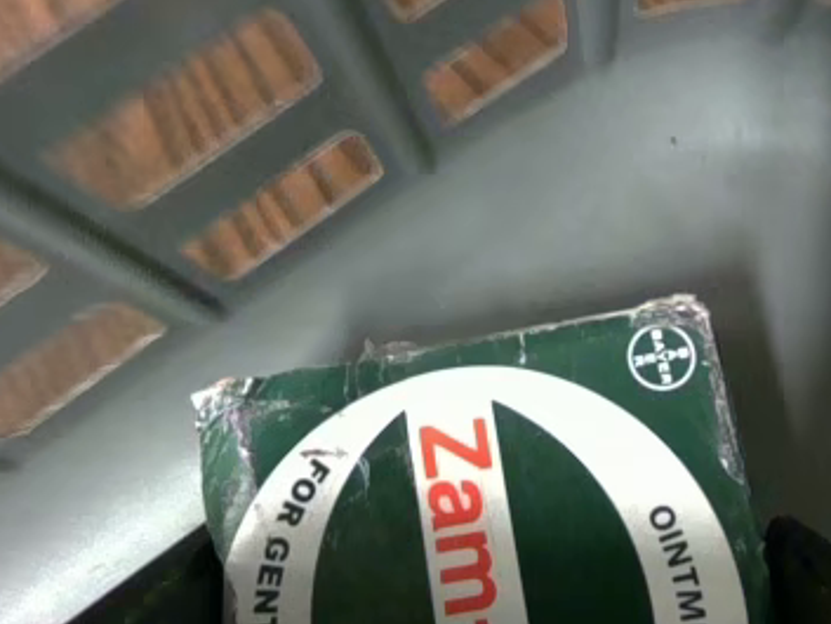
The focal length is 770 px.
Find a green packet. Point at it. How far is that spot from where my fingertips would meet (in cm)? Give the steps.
Where the fingertips would meet: at (480, 568), depth ≈ 9.5 cm
Green packet: at (479, 516), depth ≈ 7.5 cm
Forward = object depth - fingertip depth = 7.5 - 9.5 = -2.0 cm
Right of the fingertips ≈ 0.0 cm
Down from the fingertips ≈ -1.2 cm
Distance = √(forward² + right² + down²) = √((-2.0)² + 0.0² + (-1.2)²) = 2.3 cm
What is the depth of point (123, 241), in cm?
8.4
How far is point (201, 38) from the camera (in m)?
0.070
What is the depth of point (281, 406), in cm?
7.8
